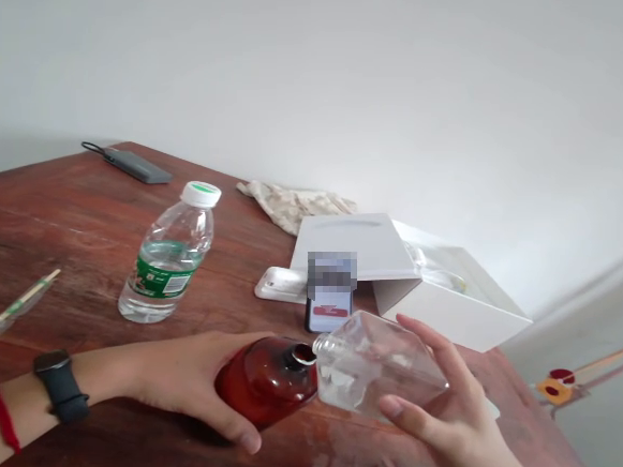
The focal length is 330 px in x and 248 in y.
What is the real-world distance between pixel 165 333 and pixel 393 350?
25.5 centimetres

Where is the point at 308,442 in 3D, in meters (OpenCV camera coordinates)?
(-0.003, 0.270, 0.329)

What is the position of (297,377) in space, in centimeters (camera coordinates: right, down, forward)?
(-1.2, 15.3, 26.7)

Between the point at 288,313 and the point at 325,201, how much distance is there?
53.5 centimetres

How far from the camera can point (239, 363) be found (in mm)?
263

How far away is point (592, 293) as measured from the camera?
1173 millimetres

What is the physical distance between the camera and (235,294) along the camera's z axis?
48.3 centimetres

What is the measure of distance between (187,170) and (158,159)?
0.08 metres

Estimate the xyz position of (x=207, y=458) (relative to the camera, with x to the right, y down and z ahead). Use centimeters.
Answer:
(-8.7, 25.0, 27.8)

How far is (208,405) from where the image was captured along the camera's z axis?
0.798 ft

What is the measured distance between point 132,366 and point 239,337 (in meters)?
0.09

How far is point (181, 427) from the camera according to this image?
0.29 m

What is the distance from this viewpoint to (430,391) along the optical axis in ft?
0.79

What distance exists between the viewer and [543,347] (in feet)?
4.25

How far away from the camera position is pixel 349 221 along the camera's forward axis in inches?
29.17

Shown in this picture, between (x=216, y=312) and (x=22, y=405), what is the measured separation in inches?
9.51

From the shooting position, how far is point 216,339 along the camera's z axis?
290mm
